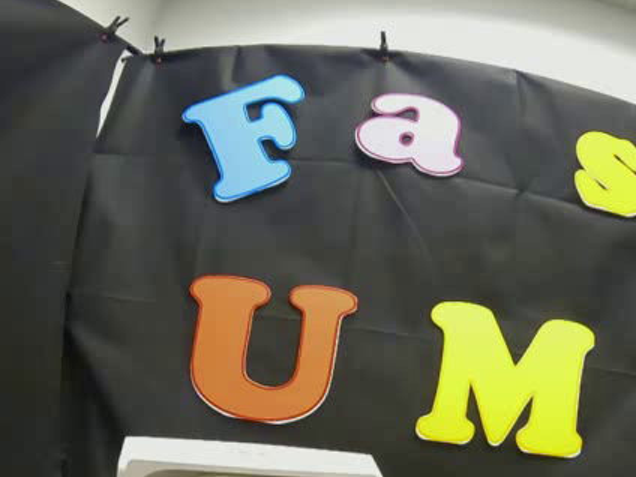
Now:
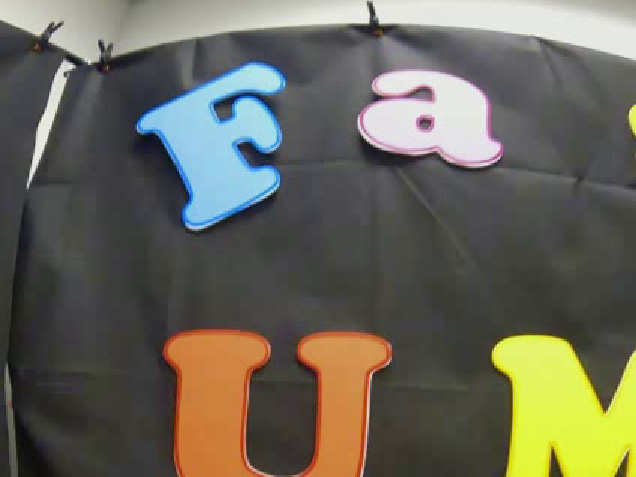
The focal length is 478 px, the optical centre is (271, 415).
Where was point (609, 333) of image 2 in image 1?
[527, 308]
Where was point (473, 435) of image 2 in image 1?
[412, 370]
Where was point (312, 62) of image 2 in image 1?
[328, 78]
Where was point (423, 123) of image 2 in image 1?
[405, 138]
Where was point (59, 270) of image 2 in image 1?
[112, 222]
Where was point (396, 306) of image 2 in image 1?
[365, 271]
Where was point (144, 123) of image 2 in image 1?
[189, 114]
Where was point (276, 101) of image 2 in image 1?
[295, 108]
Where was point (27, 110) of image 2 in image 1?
[94, 90]
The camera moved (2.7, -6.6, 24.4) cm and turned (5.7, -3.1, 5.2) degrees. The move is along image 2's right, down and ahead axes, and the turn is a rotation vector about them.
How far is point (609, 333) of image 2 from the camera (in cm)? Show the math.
Same point in image 1: (527, 308)
Lens distortion: too large to triangulate
Depth ≈ 54.6 cm
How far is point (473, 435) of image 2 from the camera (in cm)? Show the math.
Same point in image 1: (412, 370)
Lens distortion: too large to triangulate
Depth ≈ 59.0 cm
